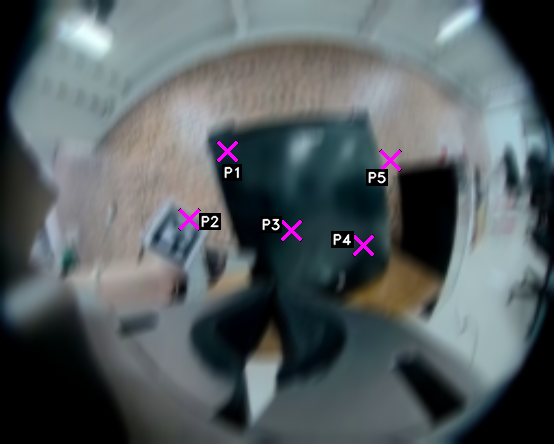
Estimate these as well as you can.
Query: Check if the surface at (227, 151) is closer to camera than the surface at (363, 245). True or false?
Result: true
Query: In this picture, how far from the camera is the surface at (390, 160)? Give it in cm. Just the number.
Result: 80.2
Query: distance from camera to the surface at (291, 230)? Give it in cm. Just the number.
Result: 27.7
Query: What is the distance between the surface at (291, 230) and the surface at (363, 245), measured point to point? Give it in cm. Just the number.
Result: 20.3
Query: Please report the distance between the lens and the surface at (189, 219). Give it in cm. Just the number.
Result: 16.0
